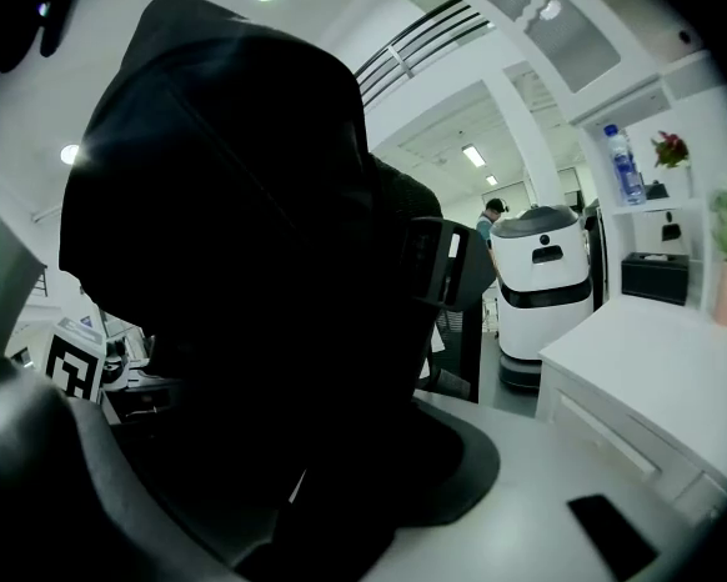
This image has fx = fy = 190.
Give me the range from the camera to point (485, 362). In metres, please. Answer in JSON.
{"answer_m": 1.240}
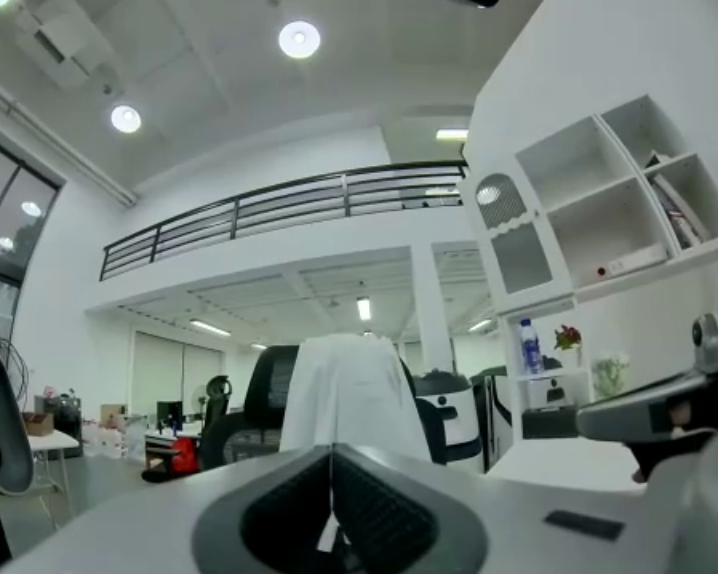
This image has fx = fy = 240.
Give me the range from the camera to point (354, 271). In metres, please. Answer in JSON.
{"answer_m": 3.430}
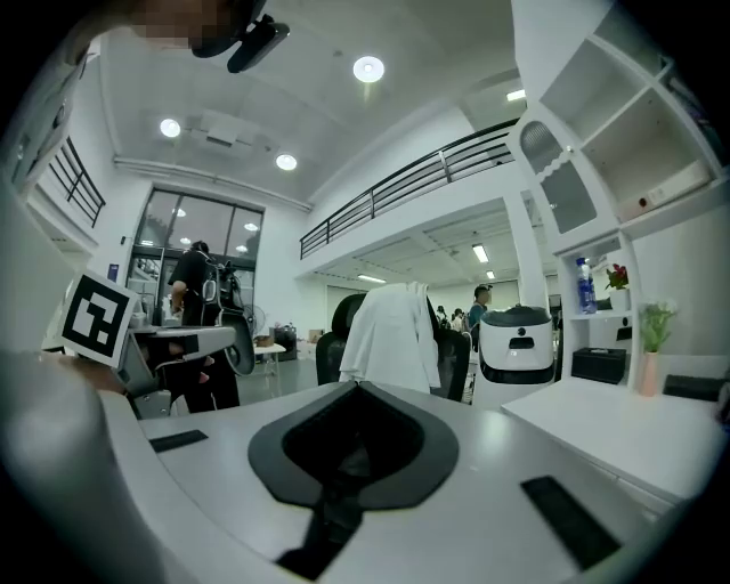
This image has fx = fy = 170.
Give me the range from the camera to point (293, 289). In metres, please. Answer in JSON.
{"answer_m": 4.464}
